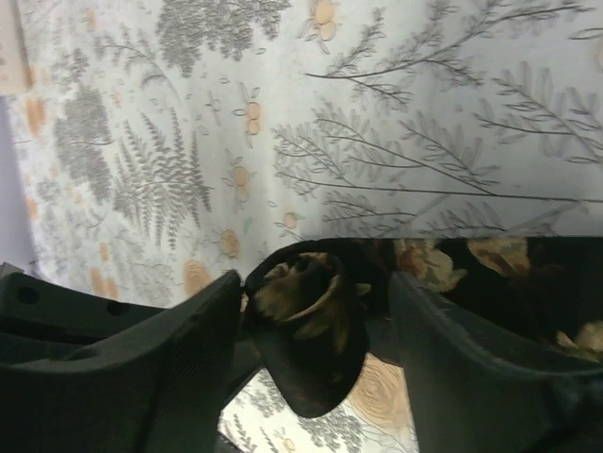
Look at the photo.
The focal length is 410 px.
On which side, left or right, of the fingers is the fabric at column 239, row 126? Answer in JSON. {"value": "left"}
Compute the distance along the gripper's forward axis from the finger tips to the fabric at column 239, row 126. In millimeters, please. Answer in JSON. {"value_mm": 98}
